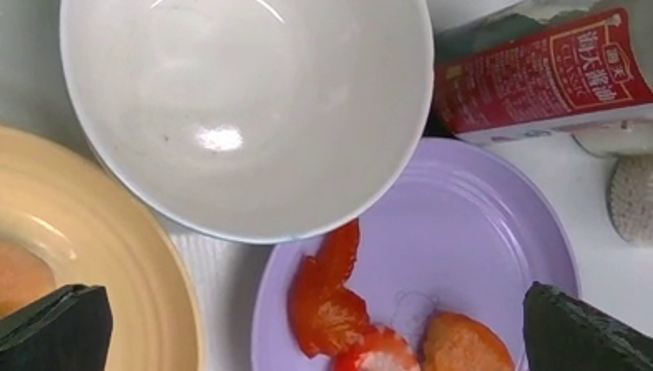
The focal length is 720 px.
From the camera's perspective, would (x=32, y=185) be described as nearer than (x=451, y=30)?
Yes

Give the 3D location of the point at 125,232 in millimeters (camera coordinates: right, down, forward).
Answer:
(-86, 20, 309)

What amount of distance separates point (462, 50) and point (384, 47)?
52 mm

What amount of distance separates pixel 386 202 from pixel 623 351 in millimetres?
278

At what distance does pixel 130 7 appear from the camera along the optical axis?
31.0cm

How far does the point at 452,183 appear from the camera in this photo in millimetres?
388

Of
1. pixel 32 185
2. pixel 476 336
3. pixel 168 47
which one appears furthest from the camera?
pixel 476 336

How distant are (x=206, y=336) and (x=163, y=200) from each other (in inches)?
3.79

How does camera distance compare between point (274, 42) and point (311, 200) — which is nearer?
point (311, 200)

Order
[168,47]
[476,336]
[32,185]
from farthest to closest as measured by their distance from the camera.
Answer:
[476,336] > [168,47] > [32,185]

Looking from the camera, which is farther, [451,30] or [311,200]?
[451,30]

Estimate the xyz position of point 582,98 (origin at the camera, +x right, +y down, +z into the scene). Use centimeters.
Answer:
(10.1, -3.4, 28.7)

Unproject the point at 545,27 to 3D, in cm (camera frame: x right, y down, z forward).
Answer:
(8.9, -6.4, 29.7)

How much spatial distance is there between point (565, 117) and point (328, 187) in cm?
10.4

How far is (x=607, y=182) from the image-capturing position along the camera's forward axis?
0.455 meters

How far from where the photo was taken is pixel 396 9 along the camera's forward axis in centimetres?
31.7

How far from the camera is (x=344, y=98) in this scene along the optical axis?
0.336 metres

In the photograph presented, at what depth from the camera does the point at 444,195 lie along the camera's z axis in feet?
1.275

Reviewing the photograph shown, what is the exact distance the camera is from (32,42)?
312mm

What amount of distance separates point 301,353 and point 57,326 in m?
0.244

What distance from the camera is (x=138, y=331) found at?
319 mm

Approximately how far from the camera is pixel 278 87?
35.0 cm
